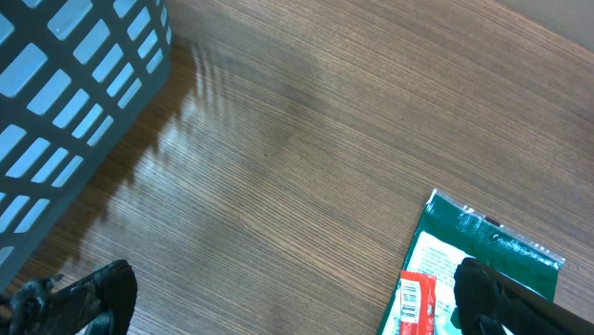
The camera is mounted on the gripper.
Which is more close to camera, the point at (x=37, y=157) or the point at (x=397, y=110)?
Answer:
Should be the point at (x=37, y=157).
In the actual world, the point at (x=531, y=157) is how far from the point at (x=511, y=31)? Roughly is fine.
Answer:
It's about 16 centimeters.
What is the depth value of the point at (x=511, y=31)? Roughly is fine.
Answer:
Its depth is about 36 centimeters.
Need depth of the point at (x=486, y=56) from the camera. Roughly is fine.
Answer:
Looks like 35 centimeters.
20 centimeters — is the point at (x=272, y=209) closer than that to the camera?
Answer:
no
